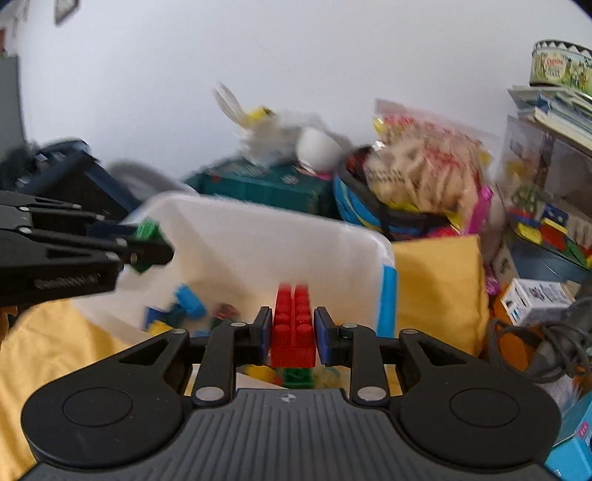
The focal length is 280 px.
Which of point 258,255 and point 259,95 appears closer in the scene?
point 258,255

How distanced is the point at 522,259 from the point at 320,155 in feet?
1.449

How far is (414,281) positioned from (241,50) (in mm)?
646

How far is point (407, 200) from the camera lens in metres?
0.429

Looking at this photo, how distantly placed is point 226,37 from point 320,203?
50.6 centimetres

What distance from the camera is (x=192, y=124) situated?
727 mm

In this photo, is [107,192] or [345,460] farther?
[107,192]

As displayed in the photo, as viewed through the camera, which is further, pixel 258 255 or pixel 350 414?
pixel 258 255

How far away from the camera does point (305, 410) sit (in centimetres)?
5.1

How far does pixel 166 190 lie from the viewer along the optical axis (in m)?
0.923

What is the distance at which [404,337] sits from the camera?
0.086 m

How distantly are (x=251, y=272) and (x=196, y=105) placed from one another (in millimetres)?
601

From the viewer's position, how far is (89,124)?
2.898 feet

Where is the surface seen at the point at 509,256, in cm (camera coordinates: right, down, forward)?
(42.6, 1.3, 42.5)

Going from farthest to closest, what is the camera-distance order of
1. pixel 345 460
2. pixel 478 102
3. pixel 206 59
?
pixel 206 59
pixel 478 102
pixel 345 460

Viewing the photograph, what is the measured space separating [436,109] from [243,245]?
487mm

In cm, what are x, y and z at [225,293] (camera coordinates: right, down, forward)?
(-9.7, 6.0, 37.4)

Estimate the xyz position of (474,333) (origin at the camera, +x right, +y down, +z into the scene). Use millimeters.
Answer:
(237, 110, 296)

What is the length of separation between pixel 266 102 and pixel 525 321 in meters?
0.678

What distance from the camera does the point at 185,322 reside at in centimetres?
33.6

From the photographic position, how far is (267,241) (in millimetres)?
311

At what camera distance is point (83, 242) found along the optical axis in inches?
4.09

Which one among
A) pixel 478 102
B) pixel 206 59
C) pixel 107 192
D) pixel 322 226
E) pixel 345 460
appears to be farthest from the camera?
pixel 107 192
